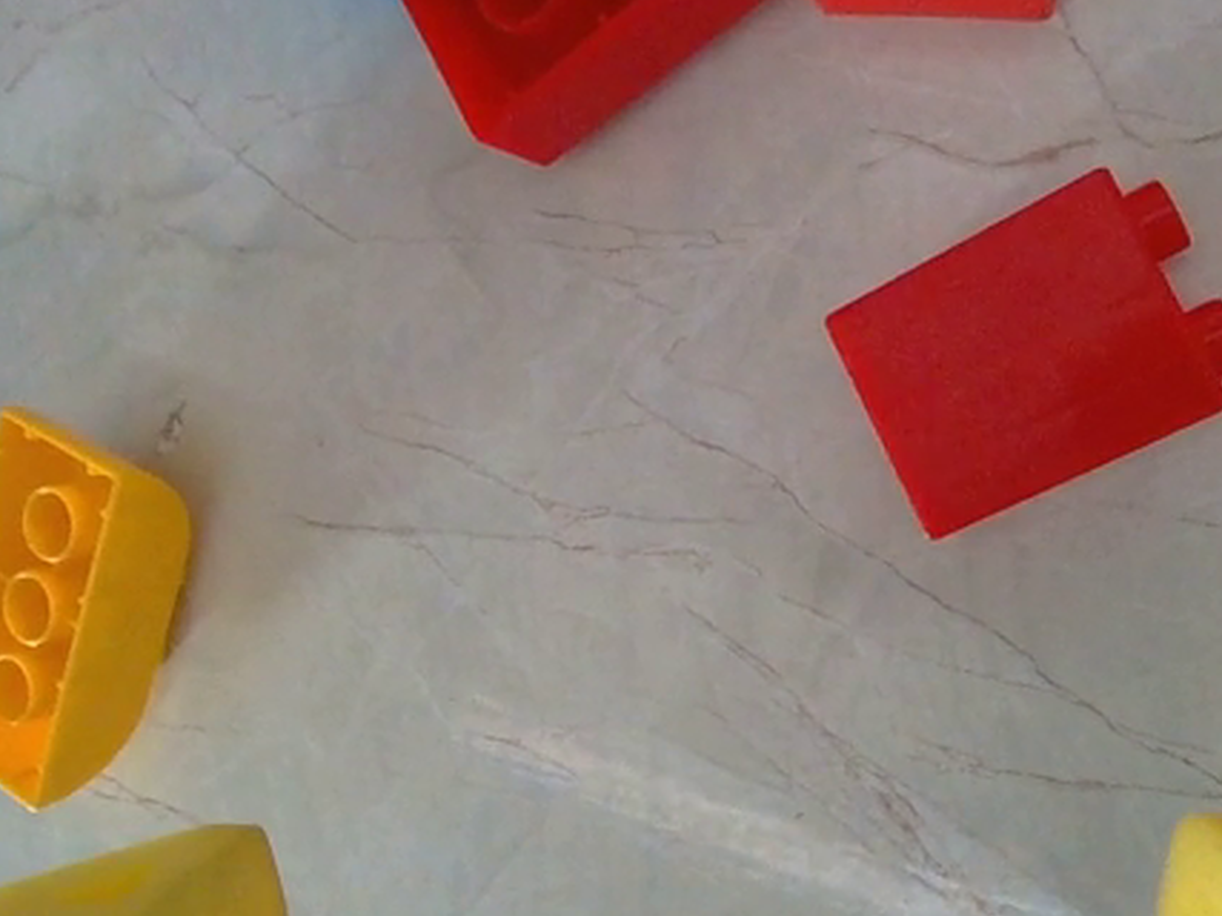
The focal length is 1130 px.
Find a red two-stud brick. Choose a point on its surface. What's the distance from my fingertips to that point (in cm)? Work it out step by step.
Where the fingertips would meet: at (717, 880), depth ≈ 9.3 cm
Red two-stud brick: at (1034, 353), depth ≈ 13.3 cm
Ahead = object depth − fingertip depth = 13.3 − 9.3 = 4.0 cm
Right of the fingertips ≈ 3.8 cm
Down from the fingertips ≈ -4.7 cm
Distance = √(ahead² + right² + down²) = √(4.0² + 3.8² + (-4.7)²) = 7.2 cm
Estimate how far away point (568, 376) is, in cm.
17.5
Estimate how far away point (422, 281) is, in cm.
18.5
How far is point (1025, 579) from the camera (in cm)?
15.0
